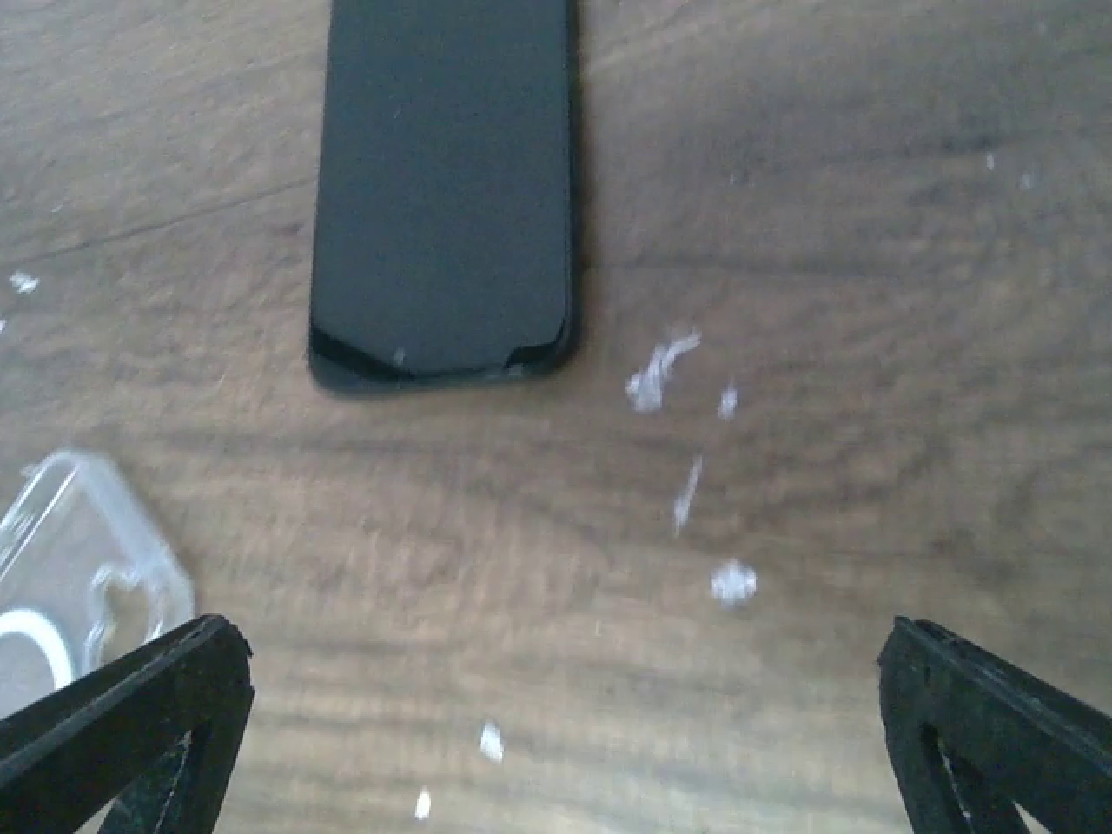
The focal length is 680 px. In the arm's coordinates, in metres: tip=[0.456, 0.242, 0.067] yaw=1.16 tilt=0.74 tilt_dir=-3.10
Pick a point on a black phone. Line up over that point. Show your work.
Black phone: at (445, 251)
Spot straight below the gripper: (651, 631)
Gap right in the picture ~ -0.045 m
Gap up in the picture ~ 0.087 m
Picture right, in the arm's axes = (cos(yaw), sin(yaw)) = (cos(1.16), sin(1.16)) = (0.399, 0.917)
Picture up, in the arm's axes = (-sin(yaw), cos(yaw)) = (-0.917, 0.399)
Move = gap right * picture right + gap up * picture up = -0.045 * (0.399, 0.917) + 0.087 * (-0.917, 0.399) = (-0.098, -0.007) m
Goal = tip + move = (0.456, 0.242) + (-0.098, -0.007) = (0.358, 0.235) m
Length of the move = sqrt((-0.098)**2 + (-0.007)**2) = 0.098 m
Lined up before the move (within 0.02 m)? 0.098 >= 0.02, so no
